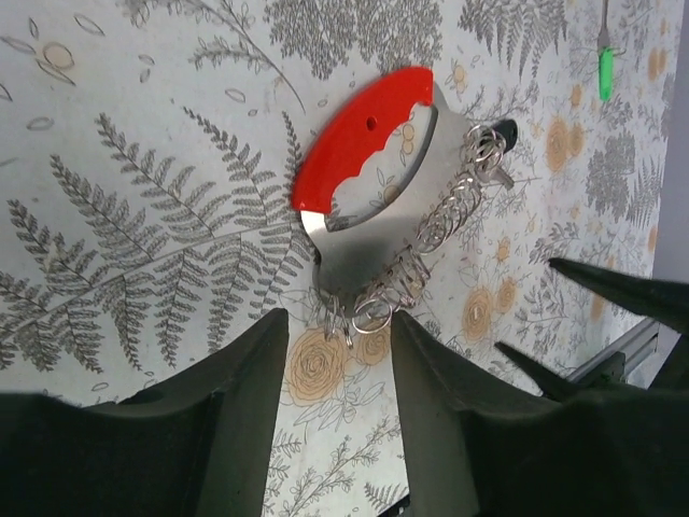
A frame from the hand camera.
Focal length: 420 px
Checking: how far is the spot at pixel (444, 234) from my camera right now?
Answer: Around 26 cm
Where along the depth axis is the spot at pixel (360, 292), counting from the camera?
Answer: Around 21 cm
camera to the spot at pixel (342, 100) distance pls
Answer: Around 20 cm
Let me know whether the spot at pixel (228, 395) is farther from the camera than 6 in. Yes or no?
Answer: No
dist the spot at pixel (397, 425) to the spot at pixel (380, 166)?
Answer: Around 16 cm
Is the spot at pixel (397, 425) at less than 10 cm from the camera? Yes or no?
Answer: No
